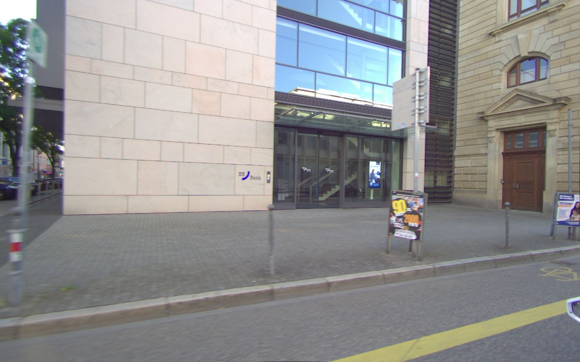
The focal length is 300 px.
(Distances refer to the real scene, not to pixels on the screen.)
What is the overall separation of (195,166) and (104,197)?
9.63 ft

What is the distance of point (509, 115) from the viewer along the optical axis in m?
14.9

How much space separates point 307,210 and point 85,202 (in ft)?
23.2

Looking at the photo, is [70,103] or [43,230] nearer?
[43,230]

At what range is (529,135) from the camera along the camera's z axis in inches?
579

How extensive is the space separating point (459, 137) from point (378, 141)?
2318cm

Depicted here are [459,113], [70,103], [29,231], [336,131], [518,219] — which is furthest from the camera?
[459,113]

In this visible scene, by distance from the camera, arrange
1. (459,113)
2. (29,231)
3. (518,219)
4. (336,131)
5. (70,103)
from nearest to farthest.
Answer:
1. (29,231)
2. (70,103)
3. (518,219)
4. (336,131)
5. (459,113)

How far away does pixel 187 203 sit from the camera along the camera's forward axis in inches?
413

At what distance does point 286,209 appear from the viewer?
1031cm

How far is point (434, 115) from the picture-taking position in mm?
16951

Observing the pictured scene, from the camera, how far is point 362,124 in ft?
44.7

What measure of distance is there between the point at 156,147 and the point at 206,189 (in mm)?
2134

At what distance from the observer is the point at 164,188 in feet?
33.3

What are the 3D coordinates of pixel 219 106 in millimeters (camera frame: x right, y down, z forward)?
(-2665, -2715, 10879)

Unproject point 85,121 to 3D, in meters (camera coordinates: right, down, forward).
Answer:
(-6.36, -1.81, 9.13)

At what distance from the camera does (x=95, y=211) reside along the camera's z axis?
8291 mm

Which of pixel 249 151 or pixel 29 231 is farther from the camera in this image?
pixel 249 151

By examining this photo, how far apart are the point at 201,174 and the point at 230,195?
1301 millimetres

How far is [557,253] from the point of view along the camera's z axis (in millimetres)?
6818

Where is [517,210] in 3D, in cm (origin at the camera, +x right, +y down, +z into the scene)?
(1011, 116, 1332)

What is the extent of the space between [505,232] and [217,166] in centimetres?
915

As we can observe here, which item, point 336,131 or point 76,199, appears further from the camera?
point 336,131
